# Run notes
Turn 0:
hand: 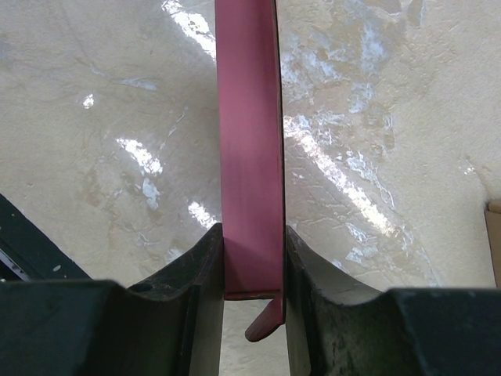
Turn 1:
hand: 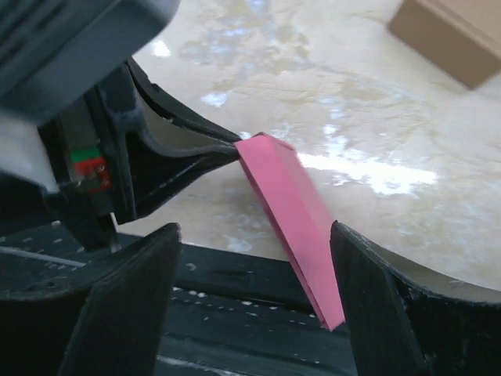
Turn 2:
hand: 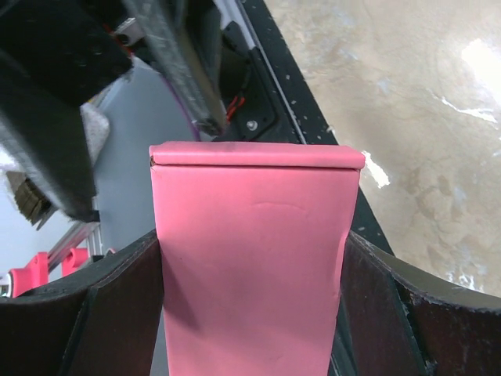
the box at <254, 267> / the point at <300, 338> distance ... 4.6cm
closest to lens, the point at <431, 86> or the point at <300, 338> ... the point at <300, 338>
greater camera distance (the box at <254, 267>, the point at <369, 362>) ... the box at <254, 267>
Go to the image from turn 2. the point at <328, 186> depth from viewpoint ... 12.0cm
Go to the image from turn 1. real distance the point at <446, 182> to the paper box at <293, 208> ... 15.7cm
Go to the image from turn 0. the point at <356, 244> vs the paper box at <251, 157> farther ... the point at <356, 244>
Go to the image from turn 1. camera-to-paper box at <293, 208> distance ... 19.7cm
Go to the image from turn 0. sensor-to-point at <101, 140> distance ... 20.1cm
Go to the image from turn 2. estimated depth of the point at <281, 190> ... 12.0cm
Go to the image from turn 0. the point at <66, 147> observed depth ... 20.1cm
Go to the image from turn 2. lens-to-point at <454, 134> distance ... 26.8cm
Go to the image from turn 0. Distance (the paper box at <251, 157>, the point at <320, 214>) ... 9.8cm
